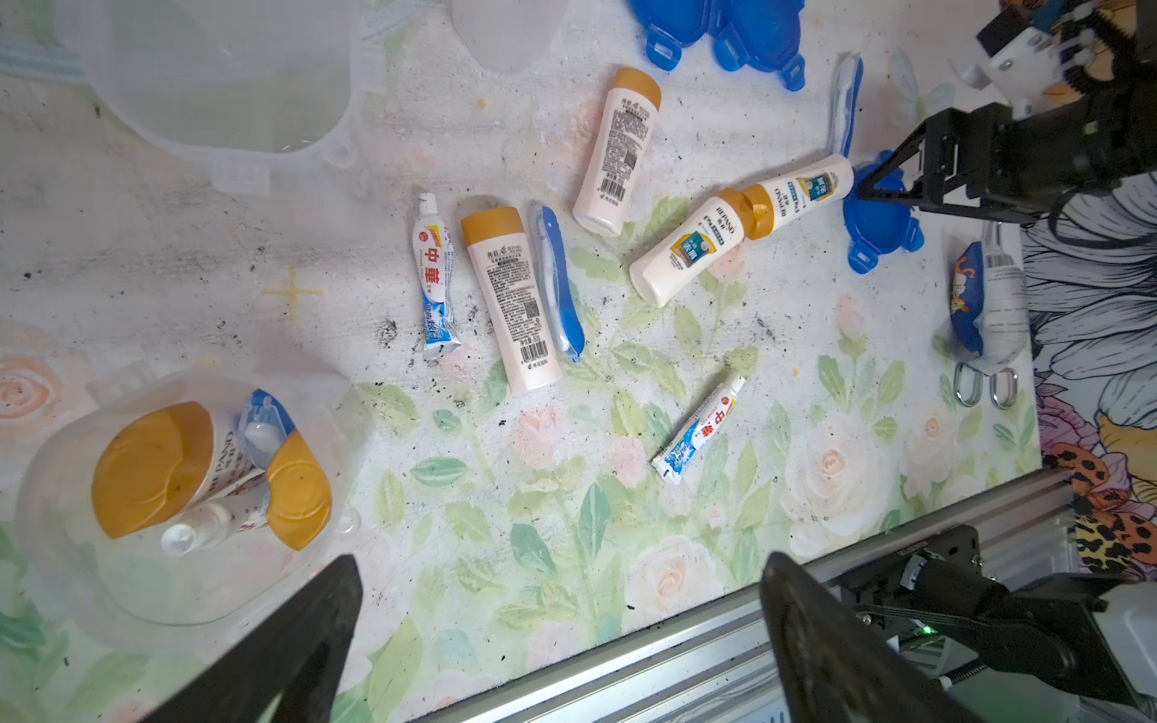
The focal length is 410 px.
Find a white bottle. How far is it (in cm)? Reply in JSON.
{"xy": [633, 96], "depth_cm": 30.7}
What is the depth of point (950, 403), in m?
0.455
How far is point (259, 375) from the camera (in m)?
0.246
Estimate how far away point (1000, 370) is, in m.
0.476
